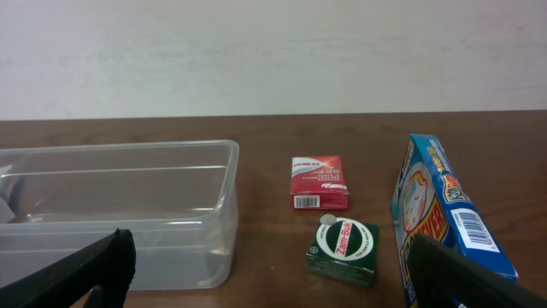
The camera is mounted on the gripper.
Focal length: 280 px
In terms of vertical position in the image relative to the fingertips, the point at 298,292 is further down.
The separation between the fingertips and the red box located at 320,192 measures 24.3 cm.
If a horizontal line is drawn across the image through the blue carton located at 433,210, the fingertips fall below it.
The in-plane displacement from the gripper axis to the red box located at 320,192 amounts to 5.7 cm to the right and 10.9 cm down.
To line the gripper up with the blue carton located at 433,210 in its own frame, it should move 12.9 cm to the right and 6.1 cm down.
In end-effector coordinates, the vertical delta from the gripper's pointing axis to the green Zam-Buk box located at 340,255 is 12.4 cm down.
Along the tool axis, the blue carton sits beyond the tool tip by 11.0 cm.
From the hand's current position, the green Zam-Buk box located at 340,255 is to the right.
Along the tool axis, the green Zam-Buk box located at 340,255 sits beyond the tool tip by 12.4 cm.
